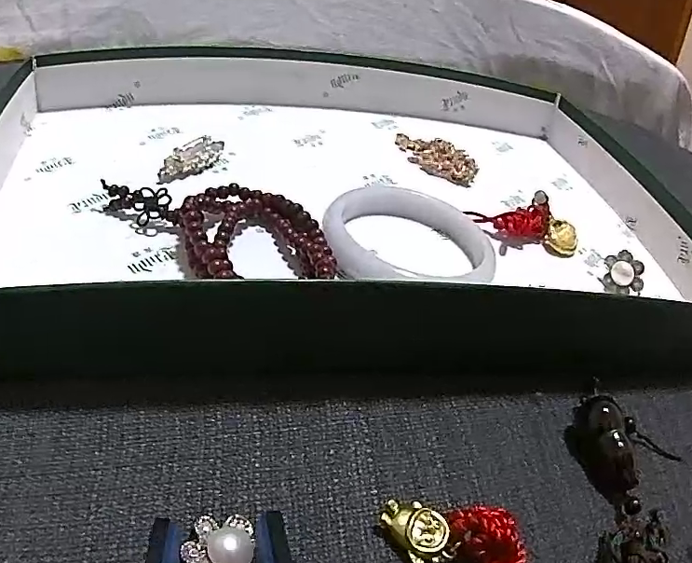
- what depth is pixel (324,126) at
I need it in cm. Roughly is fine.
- About 31 centimeters.
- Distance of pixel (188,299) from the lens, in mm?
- The depth is 135 millimeters.
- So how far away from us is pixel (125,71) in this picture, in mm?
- That's 285 millimeters.
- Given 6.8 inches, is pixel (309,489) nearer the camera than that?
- Yes.
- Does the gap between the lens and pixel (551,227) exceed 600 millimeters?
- No.
